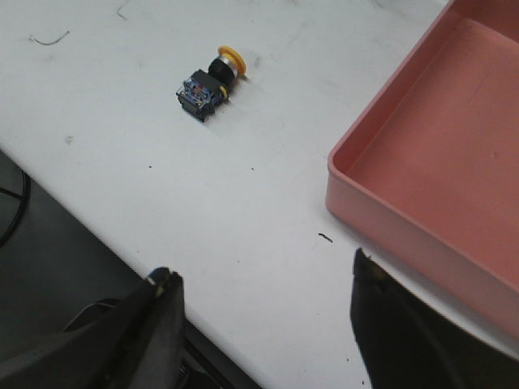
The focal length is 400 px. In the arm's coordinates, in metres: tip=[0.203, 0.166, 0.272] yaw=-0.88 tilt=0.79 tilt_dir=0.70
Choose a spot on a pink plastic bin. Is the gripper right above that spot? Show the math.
Pink plastic bin: pixel (424, 180)
Where the gripper would land: (269, 346)
Offset right in the picture ≈ 0.158 m
Offset up in the picture ≈ 0.150 m
Picture right, in the arm's axes = (cos(yaw), sin(yaw)) = (cos(-0.88), sin(-0.88)) = (0.637, -0.771)
Picture up, in the arm's axes = (-sin(yaw), cos(yaw)) = (0.771, 0.637)
Move = offset right · picture right + offset up · picture up = 0.158 · (0.637, -0.771) + 0.150 · (0.771, 0.637) = (0.216, -0.026) m
Goal = tip + move = (0.203, 0.166) + (0.216, -0.026) = (0.419, 0.140) m
Length of the move = √(0.216² + (-0.026)²) = 0.218 m
Lined up (within 0.02 m)? 0.218 ≥ 0.02, so no
